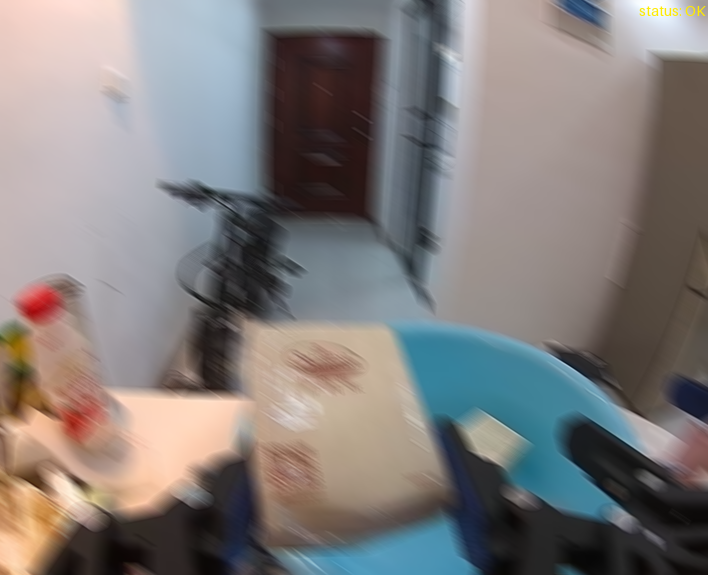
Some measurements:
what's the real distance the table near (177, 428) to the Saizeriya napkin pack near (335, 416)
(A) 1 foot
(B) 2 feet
(A) 1 foot
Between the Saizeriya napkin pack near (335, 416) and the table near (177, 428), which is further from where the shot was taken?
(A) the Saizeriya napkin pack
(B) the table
(B) the table
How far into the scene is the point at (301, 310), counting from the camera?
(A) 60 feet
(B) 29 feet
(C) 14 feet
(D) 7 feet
(D) 7 feet
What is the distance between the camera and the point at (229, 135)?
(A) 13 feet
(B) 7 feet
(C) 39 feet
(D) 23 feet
(B) 7 feet
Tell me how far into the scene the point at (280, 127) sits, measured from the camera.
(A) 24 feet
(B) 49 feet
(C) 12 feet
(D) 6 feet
(C) 12 feet
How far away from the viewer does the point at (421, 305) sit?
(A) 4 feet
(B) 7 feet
(B) 7 feet
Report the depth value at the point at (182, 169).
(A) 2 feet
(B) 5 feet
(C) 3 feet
(B) 5 feet
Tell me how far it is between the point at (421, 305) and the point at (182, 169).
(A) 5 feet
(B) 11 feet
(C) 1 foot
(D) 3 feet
(A) 5 feet
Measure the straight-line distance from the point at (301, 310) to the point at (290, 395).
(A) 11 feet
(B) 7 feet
(B) 7 feet
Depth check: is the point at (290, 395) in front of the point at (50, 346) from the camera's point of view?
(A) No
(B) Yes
(B) Yes
